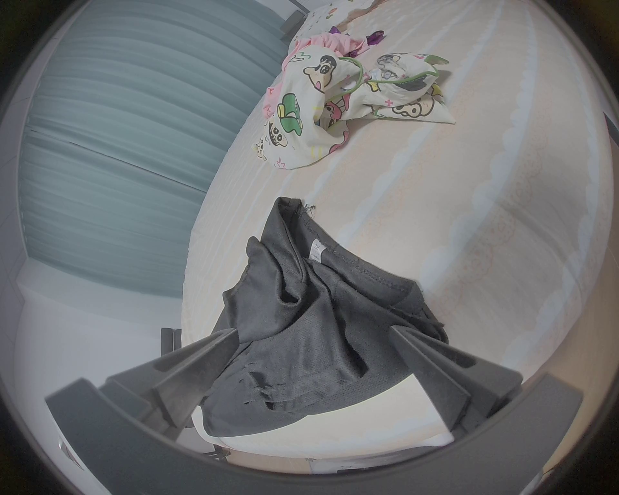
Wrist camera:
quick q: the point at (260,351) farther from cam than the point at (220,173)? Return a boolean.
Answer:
false
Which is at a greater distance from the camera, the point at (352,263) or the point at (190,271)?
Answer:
the point at (190,271)
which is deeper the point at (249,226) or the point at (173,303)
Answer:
the point at (173,303)
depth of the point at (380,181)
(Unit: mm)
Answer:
139 mm
